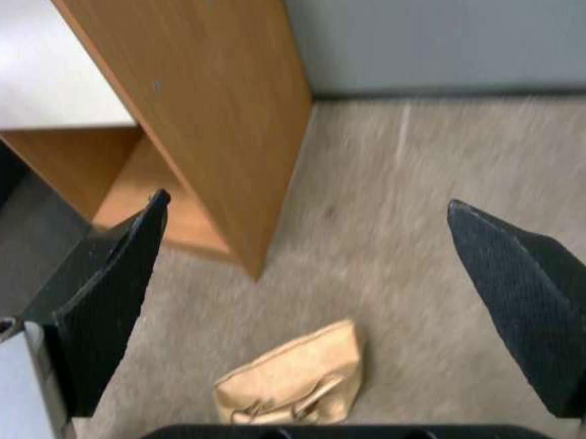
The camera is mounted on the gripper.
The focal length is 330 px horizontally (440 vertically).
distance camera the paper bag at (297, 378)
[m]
about 0.378 meters
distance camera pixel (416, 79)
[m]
about 0.543 meters
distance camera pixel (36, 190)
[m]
about 0.654 meters
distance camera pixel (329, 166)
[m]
about 0.565 meters
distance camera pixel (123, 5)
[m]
about 0.297 meters
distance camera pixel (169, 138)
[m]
about 0.353 meters
